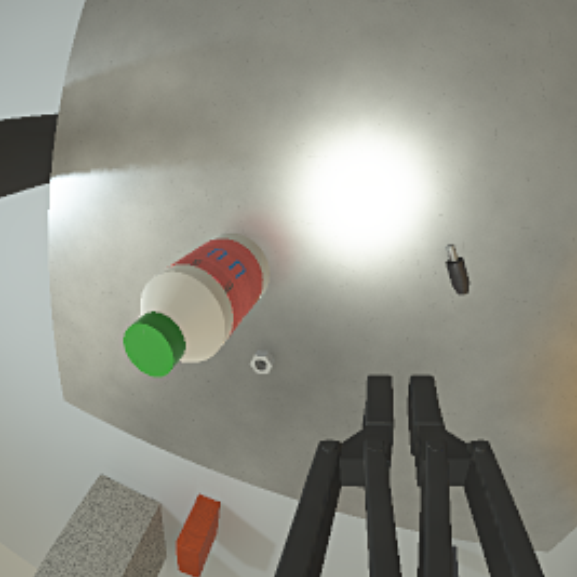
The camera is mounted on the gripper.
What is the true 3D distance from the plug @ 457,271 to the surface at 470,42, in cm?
14.8 cm.
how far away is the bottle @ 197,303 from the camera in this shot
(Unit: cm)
20.1 cm.
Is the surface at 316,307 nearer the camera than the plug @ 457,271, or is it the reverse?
The plug @ 457,271.
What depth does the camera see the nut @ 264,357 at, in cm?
30.1 cm.
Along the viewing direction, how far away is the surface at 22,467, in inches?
76.0 in.
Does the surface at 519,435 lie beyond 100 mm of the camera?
Yes.
